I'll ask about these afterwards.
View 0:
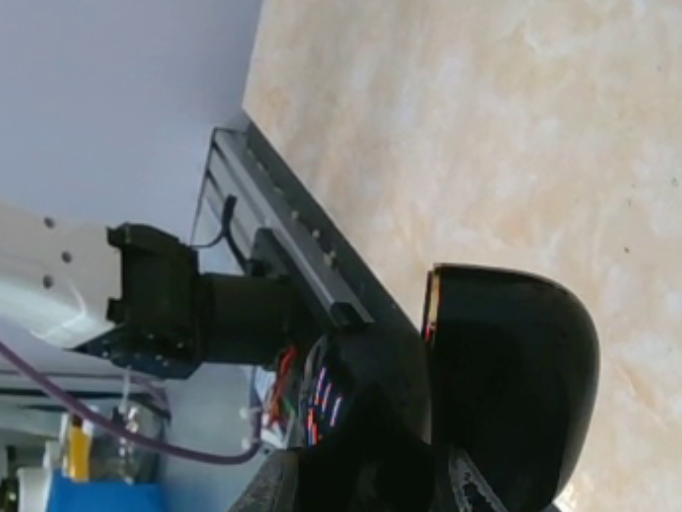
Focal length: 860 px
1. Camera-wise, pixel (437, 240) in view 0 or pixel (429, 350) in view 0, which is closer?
pixel (429, 350) in view 0
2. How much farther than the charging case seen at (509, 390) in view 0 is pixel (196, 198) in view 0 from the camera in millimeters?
752
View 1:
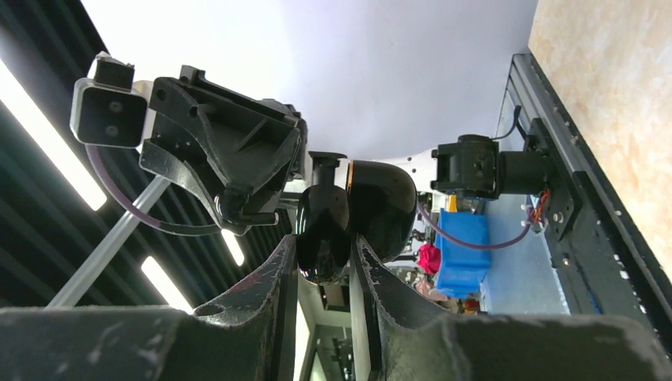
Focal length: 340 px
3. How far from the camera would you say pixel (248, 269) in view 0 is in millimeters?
664
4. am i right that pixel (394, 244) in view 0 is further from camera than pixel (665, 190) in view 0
Yep.
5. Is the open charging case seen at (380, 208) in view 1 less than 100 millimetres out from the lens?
Nope.
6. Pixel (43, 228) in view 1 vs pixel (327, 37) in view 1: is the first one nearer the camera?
Nope.
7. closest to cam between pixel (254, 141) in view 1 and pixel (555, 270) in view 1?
pixel (254, 141) in view 1
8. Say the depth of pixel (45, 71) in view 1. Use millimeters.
1795
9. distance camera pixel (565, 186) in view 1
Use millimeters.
415
